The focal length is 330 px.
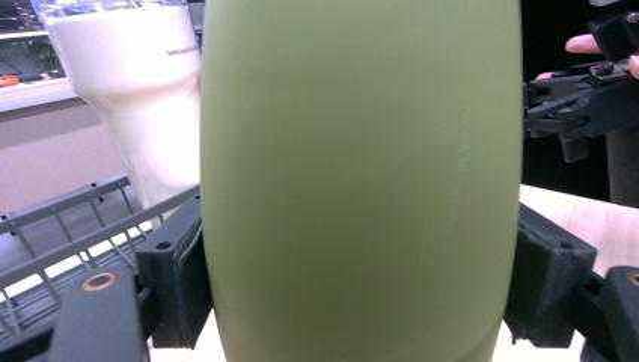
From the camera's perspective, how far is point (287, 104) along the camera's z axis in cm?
4.7

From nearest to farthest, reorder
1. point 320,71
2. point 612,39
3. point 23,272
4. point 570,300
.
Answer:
point 320,71 < point 570,300 < point 23,272 < point 612,39

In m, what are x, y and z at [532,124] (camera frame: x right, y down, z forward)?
(0.157, -0.042, 0.238)

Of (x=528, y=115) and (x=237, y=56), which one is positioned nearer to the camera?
(x=237, y=56)

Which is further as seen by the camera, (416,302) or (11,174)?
(11,174)

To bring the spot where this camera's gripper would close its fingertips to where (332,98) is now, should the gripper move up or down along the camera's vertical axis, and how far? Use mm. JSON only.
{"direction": "up", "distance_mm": 19}

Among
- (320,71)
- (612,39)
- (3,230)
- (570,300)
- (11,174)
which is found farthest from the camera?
(11,174)

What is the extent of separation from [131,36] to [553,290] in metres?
0.257

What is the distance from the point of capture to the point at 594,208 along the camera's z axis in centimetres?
36.6

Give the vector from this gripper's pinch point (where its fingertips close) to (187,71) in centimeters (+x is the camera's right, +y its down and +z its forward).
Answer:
(-10.9, -9.0, 13.3)

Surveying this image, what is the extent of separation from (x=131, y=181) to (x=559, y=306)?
0.297 metres

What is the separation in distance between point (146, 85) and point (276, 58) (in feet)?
0.729

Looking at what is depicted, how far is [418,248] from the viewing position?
0.051 meters

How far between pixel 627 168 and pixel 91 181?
167.3 centimetres

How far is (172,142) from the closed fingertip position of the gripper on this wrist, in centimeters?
19.6

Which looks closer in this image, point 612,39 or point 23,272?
point 23,272

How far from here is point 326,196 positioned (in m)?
0.049

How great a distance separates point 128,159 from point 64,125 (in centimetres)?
132.1

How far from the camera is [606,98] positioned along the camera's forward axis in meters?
0.219

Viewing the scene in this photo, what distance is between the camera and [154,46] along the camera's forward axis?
0.224m

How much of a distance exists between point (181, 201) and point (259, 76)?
0.808ft

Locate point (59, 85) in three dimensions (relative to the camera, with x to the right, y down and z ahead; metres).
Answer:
(-0.981, -0.363, 1.224)

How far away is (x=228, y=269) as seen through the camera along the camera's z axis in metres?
0.060

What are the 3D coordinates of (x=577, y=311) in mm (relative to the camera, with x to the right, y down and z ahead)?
(52, 26, 66)

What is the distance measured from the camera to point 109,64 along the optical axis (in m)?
0.219

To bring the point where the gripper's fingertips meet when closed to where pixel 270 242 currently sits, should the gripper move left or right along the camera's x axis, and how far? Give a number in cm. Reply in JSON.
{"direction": "left", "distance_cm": 1.7}

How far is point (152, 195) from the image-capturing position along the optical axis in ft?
0.897
